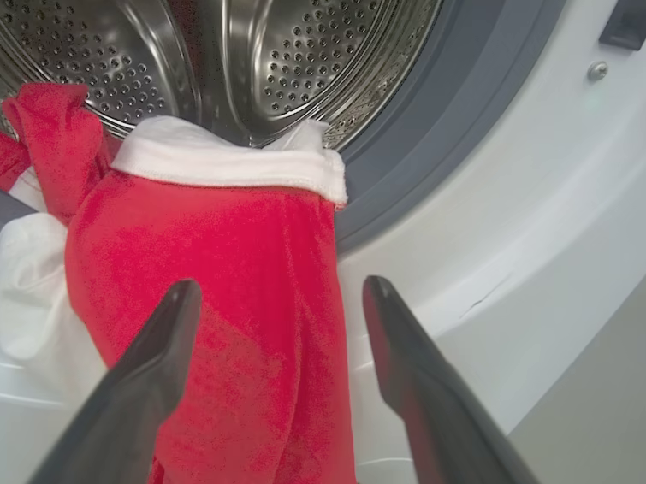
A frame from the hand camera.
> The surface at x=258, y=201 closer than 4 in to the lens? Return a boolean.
False
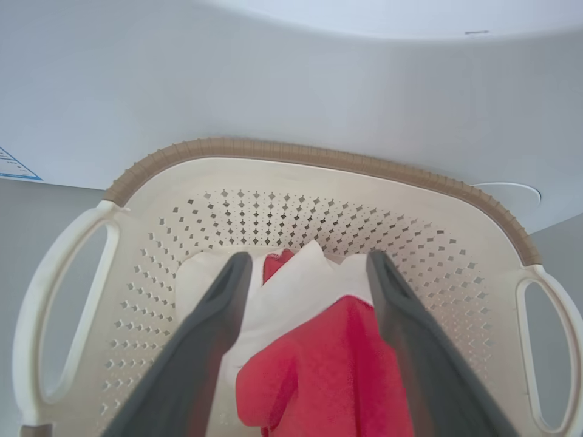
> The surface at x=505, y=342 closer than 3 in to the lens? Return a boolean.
False
